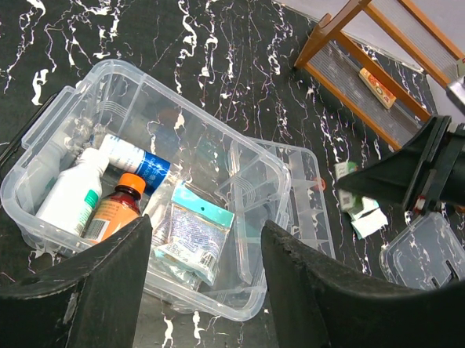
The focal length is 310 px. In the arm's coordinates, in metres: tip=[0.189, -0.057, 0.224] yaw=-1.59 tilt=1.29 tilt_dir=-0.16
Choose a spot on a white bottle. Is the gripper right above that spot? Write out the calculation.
White bottle: pixel (68, 206)
Going straight down, the gripper lands at: (116, 271)
Error right in the image ~ -0.059 m
Error up in the image ~ 0.051 m
Image right, in the arm's axes = (cos(yaw), sin(yaw)) = (cos(-1.59), sin(-1.59)) = (-0.019, -1.000)
Image up, in the arm's axes = (-sin(yaw), cos(yaw)) = (1.000, -0.019)
Move = error right * image right + error up * image up = -0.059 * (-0.019, -1.000) + 0.051 * (1.000, -0.019) = (0.052, 0.058) m
New position = tip + move = (0.189, -0.057) + (0.052, 0.058) = (0.241, 0.001) m
Length of the move = sqrt(0.052**2 + 0.058**2) = 0.078 m
Lined up (within 0.02 m)? 0.078 >= 0.02, so no
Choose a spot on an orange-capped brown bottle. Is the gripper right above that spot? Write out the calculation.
Orange-capped brown bottle: pixel (118, 207)
Going straight down, the gripper lands at: (116, 271)
Error right in the image ~ -0.013 m
Error up in the image ~ 0.057 m
Image right, in the arm's axes = (cos(yaw), sin(yaw)) = (cos(-1.59), sin(-1.59)) = (-0.019, -1.000)
Image up, in the arm's axes = (-sin(yaw), cos(yaw)) = (1.000, -0.019)
Move = error right * image right + error up * image up = -0.013 * (-0.019, -1.000) + 0.057 * (1.000, -0.019) = (0.057, 0.012) m
New position = tip + move = (0.189, -0.057) + (0.057, 0.012) = (0.246, -0.045) m
Length of the move = sqrt(0.057**2 + 0.012**2) = 0.058 m
Lined up (within 0.02 m)? 0.058 >= 0.02, so no
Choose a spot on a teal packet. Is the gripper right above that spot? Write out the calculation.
Teal packet: pixel (201, 224)
Going straight down, the gripper lands at: (116, 271)
Error right in the image ~ 0.077 m
Error up in the image ~ 0.051 m
Image right, in the arm's axes = (cos(yaw), sin(yaw)) = (cos(-1.59), sin(-1.59)) = (-0.019, -1.000)
Image up, in the arm's axes = (-sin(yaw), cos(yaw)) = (1.000, -0.019)
Move = error right * image right + error up * image up = 0.077 * (-0.019, -1.000) + 0.051 * (1.000, -0.019) = (0.050, -0.078) m
New position = tip + move = (0.189, -0.057) + (0.050, -0.078) = (0.239, -0.135) m
Length of the move = sqrt(0.050**2 + (-0.078)**2) = 0.093 m
Lined up (within 0.02 m)? 0.093 >= 0.02, so no
